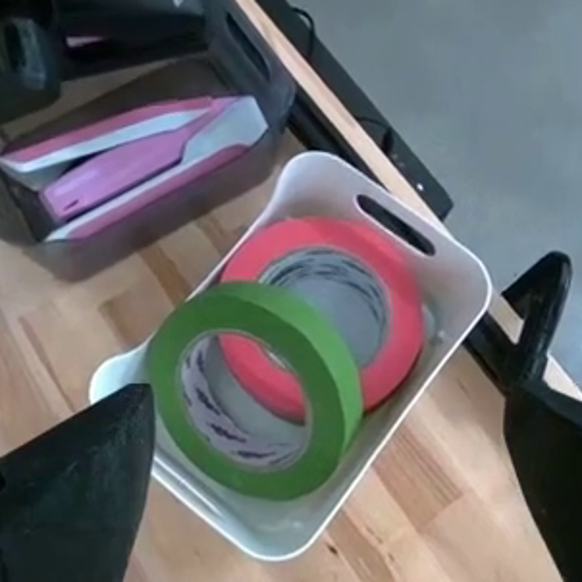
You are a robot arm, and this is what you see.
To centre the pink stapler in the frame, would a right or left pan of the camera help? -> left
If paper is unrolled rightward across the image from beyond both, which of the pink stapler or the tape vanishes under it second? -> the tape
